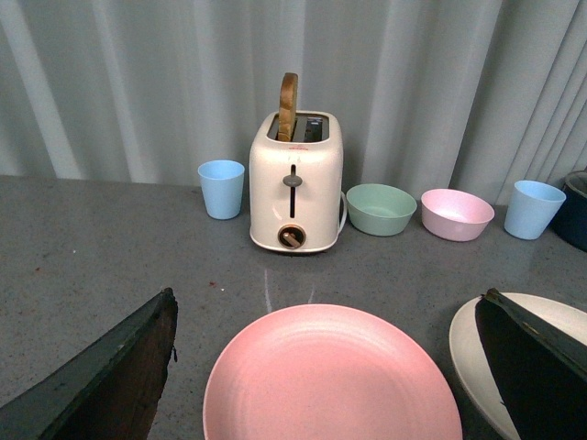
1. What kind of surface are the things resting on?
They are on a dark grey, speckled surface.
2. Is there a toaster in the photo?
Yes, there is.
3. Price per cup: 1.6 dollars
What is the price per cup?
The price per cup is 1.6 dollars.
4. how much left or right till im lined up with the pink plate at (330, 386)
1.2 inches right
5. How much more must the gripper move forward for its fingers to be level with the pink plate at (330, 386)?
6.3 inches
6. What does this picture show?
A cream toaster with a slice of bread sticking out stands among pastel cups and bowls, with a pink plate and a white plate in front and dark gripper fingers at the edges.
